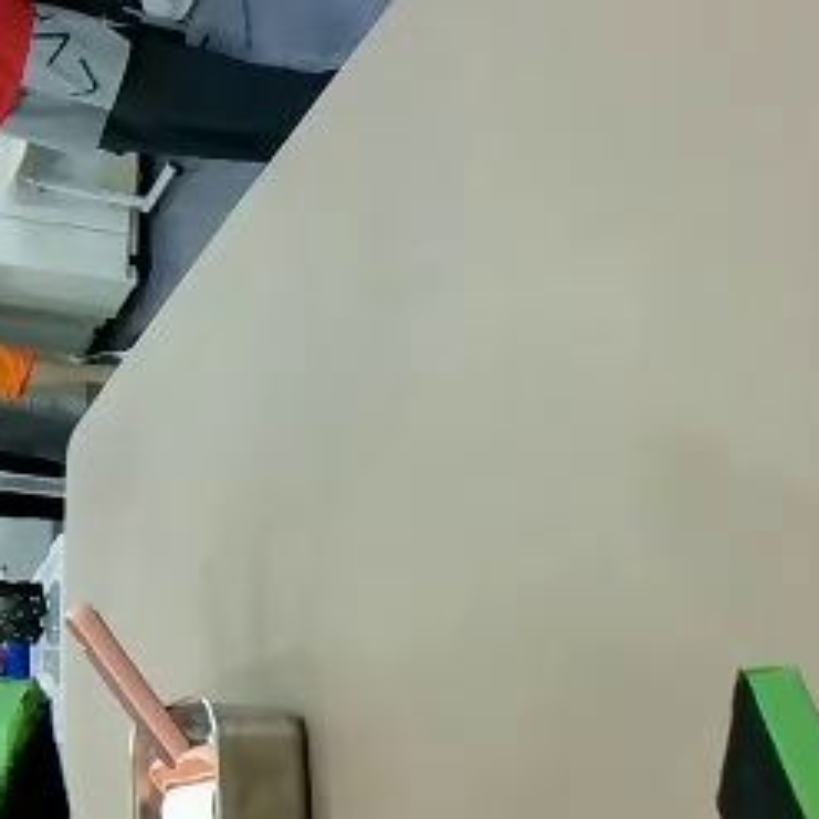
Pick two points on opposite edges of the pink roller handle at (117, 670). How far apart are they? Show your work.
Actual size ≈ 10.4 cm
Edge pixels: (75, 609), (178, 756)
Size in the image = √((178 − 75)² + (756 − 609)²) = 179 px
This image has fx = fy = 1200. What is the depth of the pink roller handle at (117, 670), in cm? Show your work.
Distance = focal length × actual size / size in the image = 1200 × 10.4 / 179 = 69.7 cm
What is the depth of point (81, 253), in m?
4.562
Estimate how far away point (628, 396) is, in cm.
41.8
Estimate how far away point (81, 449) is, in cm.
123.2
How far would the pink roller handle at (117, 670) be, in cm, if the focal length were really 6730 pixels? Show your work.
Distance = focal length × actual size / size in the image = 6730 × 10.4 / 179 = 391.0 cm
